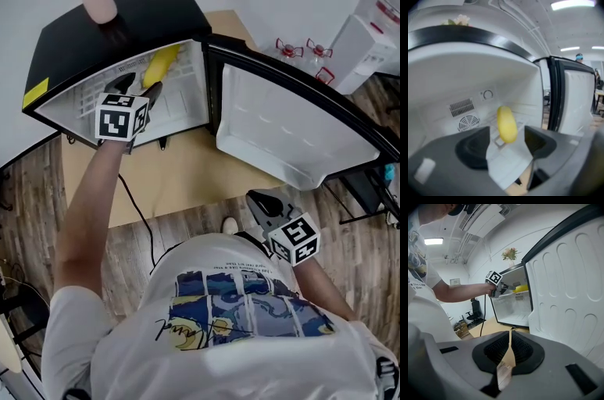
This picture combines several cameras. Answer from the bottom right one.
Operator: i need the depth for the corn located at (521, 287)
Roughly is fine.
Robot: 40 cm
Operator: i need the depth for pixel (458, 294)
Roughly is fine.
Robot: 26 cm
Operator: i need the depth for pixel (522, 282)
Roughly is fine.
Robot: 54 cm
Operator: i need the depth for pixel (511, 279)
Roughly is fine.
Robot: 57 cm
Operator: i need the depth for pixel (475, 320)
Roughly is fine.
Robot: 239 cm
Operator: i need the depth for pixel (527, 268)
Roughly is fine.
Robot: 23 cm
